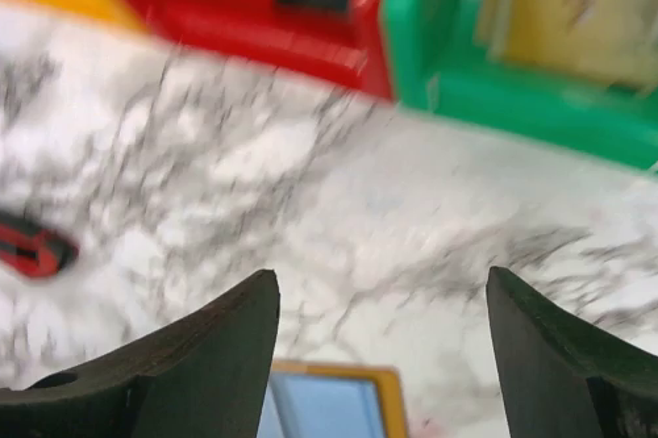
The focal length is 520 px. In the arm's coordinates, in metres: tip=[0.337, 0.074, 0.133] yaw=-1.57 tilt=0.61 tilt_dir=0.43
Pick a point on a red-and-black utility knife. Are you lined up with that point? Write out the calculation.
Red-and-black utility knife: pixel (23, 243)
Where the gripper would land, going straight down: (456, 178)
Gap right in the image ≈ -0.281 m
Gap up in the image ≈ -0.058 m
Image right, in the arm's axes = (cos(yaw), sin(yaw)) = (cos(-1.57), sin(-1.57)) = (0.001, -1.000)
Image up, in the arm's axes = (-sin(yaw), cos(yaw)) = (1.000, 0.001)
Move = gap right × image right + gap up × image up = -0.281 × (0.001, -1.000) + (-0.058) × (1.000, 0.001) = (-0.058, 0.281) m
Goal = tip + move = (0.337, 0.074) + (-0.058, 0.281) = (0.279, 0.355) m
Length of the move = √((-0.058)² + 0.281²) = 0.287 m
Lined up (within 0.02 m)? 0.287 ≥ 0.02, so no
